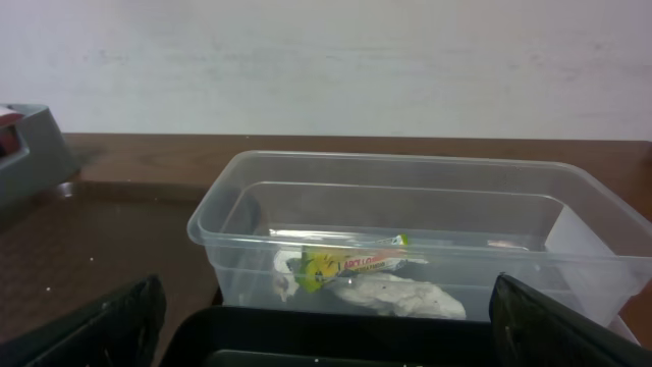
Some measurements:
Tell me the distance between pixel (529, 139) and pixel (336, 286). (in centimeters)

53.9

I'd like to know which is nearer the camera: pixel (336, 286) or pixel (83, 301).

pixel (336, 286)

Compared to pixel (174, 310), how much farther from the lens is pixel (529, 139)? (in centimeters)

32.2

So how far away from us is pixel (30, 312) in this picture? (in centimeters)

28.5

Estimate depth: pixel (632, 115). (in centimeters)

57.8

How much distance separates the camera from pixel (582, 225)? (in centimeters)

27.9

